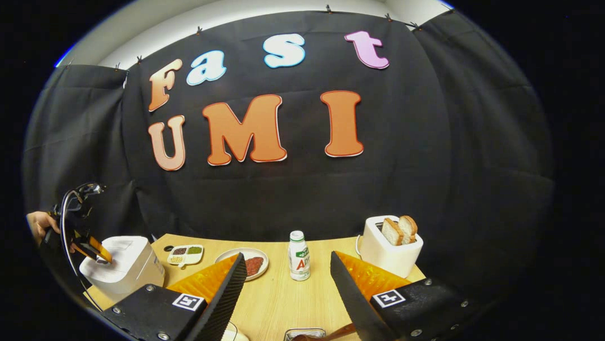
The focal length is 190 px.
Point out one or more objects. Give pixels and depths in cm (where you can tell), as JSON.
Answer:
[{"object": "black cloth", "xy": [283, 194], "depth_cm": 77.6}, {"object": "light wooden table", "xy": [272, 307], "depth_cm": 35.3}, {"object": "pale wall", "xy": [238, 3]}]

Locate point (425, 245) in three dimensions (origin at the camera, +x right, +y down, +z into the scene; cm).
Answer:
(70.6, 45.9, 75.6)

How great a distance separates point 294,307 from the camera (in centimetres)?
35.4

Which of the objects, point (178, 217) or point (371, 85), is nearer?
point (371, 85)

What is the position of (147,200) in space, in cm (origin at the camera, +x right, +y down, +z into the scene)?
(-101.2, 22.1, 85.2)

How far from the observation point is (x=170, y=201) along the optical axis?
2.815 ft

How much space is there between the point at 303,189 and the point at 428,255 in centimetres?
88.1

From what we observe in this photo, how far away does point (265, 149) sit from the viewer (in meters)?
0.736

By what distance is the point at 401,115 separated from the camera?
68.4cm

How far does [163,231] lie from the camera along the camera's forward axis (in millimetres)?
918

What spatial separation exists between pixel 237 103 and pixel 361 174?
0.637 metres

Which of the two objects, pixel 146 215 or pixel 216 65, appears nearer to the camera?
pixel 216 65

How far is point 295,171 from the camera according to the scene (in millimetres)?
752

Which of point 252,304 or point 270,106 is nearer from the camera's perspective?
point 252,304

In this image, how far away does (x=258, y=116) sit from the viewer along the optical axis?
0.707 metres

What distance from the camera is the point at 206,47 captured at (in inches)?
25.79

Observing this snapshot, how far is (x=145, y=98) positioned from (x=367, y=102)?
4.095 feet

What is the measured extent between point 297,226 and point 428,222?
27.40 inches
